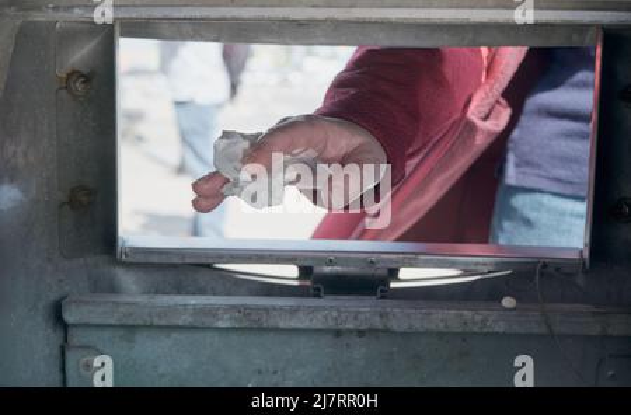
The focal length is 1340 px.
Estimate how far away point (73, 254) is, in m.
1.265
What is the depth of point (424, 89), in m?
1.433
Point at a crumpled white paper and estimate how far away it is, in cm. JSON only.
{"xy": [243, 180], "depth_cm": 119.0}
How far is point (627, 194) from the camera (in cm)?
123.7
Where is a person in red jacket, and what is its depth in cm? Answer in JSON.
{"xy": [411, 136], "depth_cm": 140.2}
